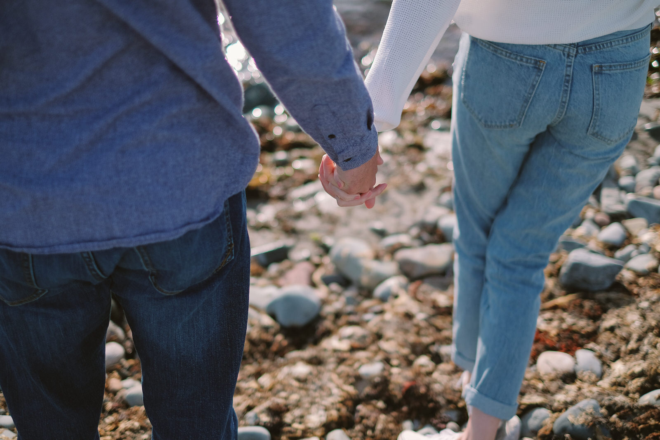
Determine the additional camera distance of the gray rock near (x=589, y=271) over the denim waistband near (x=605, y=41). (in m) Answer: 0.83 meters more distance.
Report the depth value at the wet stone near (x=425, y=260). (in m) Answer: Somewhere near 2.53 meters.
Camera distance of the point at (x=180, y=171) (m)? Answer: About 1.15 meters from the camera.
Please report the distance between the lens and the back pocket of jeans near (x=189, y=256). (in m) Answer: About 1.21 meters.
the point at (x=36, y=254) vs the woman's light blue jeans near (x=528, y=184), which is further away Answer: The woman's light blue jeans near (x=528, y=184).
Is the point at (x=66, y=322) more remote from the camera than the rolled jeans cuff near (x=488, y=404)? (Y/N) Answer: N
